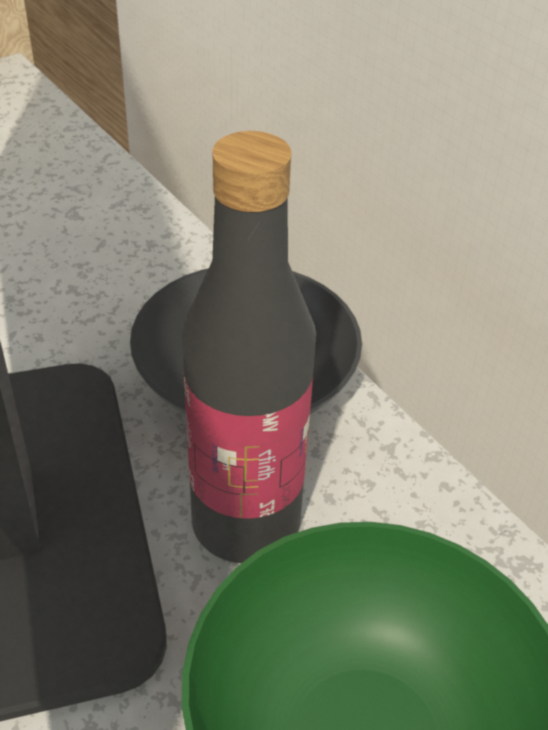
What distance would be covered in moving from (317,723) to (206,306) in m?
0.198

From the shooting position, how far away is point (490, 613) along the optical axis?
44.5 cm

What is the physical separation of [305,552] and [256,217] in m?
0.173

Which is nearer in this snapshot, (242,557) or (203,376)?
(203,376)

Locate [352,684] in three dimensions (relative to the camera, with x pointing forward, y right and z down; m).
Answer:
(0.452, 0.037, 0.151)

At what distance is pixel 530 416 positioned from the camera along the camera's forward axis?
669 millimetres

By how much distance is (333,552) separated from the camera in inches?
18.14

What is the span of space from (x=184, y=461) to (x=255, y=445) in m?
0.124

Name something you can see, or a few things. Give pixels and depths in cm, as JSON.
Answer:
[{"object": "bottle", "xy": [247, 359], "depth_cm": 40.2}]

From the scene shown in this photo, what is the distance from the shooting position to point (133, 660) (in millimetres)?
451

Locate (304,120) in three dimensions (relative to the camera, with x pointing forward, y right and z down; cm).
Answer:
(75.7, 2.4, -19.3)

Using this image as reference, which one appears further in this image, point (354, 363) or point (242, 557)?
point (354, 363)

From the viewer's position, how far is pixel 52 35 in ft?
7.461

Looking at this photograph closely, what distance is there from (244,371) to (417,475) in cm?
18.3

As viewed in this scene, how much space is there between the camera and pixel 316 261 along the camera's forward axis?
2.712ft

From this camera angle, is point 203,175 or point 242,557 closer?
point 242,557

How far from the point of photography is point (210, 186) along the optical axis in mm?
936

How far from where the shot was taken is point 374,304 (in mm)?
777
